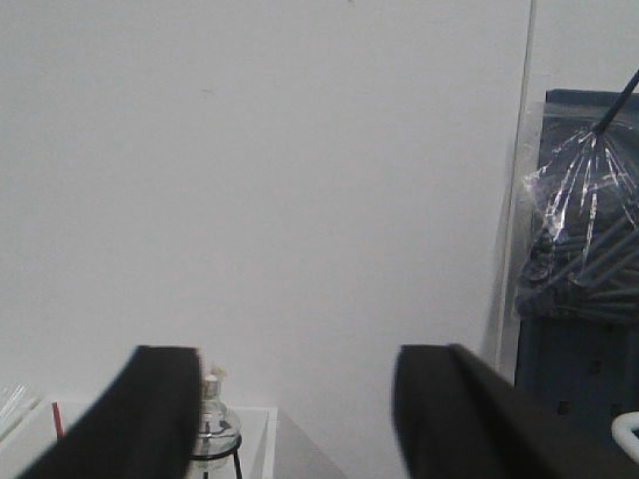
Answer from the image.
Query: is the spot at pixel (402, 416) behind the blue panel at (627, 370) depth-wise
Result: no
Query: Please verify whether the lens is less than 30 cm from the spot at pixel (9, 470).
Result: no
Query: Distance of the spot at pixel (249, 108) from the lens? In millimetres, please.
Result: Looks like 732 mm.
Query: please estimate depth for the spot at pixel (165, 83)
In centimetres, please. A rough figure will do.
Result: Looks like 72 cm.
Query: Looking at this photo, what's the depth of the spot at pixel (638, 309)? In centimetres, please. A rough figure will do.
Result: Roughly 75 cm.
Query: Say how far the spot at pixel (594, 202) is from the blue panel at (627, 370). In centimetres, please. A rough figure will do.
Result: Around 23 cm, point to point.
